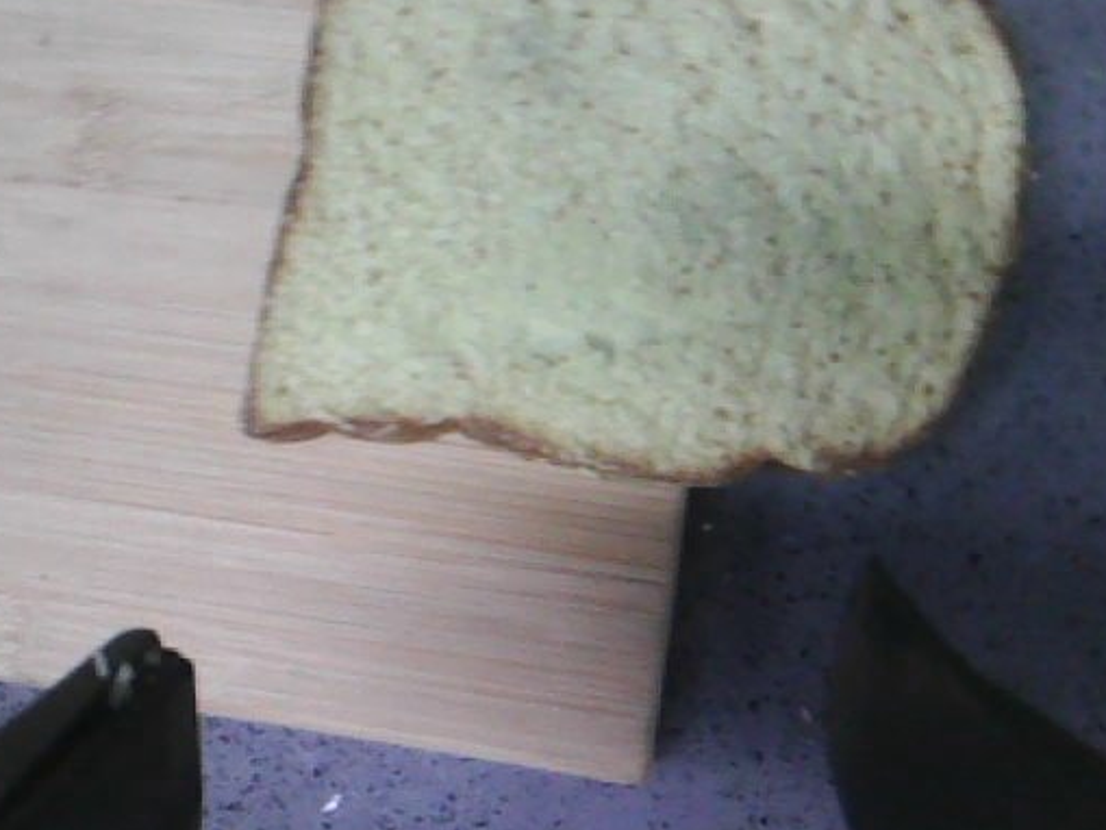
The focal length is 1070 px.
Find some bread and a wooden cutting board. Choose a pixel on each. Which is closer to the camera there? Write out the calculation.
Bread: pixel (652, 203), depth ≈ 20.9 cm
Wooden cutting board: pixel (48, 101), depth ≈ 24.5 cm
Compare the depths: 20.9 < 24.5
Closer: bread
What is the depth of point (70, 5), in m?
0.247
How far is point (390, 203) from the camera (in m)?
0.218
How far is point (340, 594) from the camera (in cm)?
22.8
